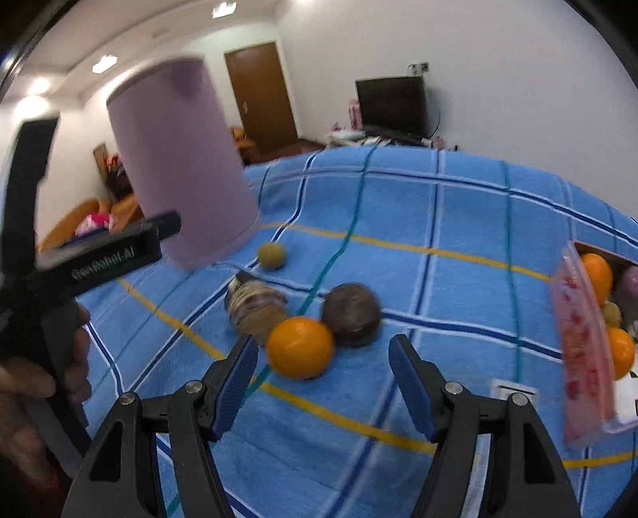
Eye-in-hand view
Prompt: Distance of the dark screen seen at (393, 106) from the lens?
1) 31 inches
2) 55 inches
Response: 2)

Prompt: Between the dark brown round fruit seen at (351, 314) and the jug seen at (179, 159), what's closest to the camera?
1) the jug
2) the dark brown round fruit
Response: 2)

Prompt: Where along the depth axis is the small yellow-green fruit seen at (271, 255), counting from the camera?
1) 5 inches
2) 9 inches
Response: 2)

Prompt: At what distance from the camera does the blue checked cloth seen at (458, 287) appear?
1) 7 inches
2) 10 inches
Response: 1)

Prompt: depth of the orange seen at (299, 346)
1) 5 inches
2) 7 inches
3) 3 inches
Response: 1)

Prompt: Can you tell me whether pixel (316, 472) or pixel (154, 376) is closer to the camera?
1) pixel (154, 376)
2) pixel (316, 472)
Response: 2)

